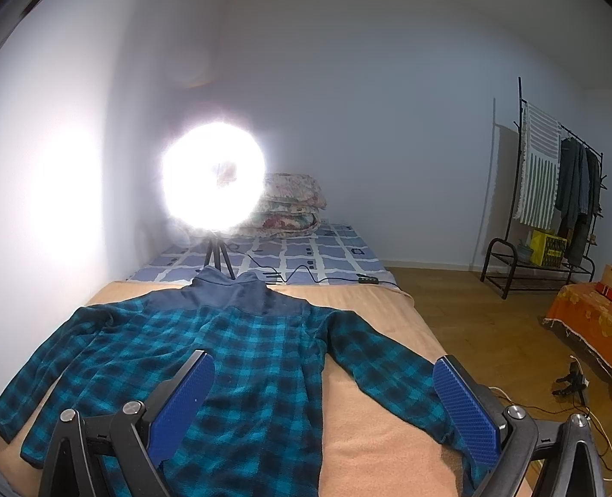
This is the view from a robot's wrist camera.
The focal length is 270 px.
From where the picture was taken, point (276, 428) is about 12.2 inches away.
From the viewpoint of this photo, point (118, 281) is 31.6 inches away.
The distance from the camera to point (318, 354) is 18.7 inches.
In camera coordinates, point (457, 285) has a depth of 66.4 inches.
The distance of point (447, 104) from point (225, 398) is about 85.1 inches.
